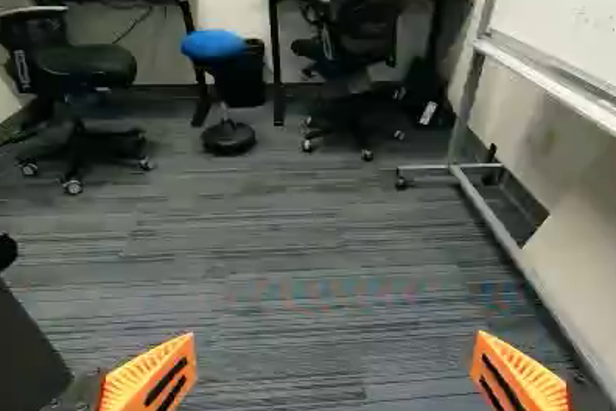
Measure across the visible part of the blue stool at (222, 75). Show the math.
Actual span ≈ 64.4 cm
Opposite edges: (222, 30), (222, 154)
Span in pixels = 154 - 30 = 124 px
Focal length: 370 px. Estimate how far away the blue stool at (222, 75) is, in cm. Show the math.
Distance = focal length * actual span / span in pixels = 370 * 64.4 / 124 = 192.2 cm
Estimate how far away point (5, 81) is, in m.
2.361
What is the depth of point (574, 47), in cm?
102.3
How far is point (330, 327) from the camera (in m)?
1.258
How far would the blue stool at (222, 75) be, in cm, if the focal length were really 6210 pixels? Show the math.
Distance = focal length * actual span / span in pixels = 6210 * 64.4 / 124 = 3225.2 cm
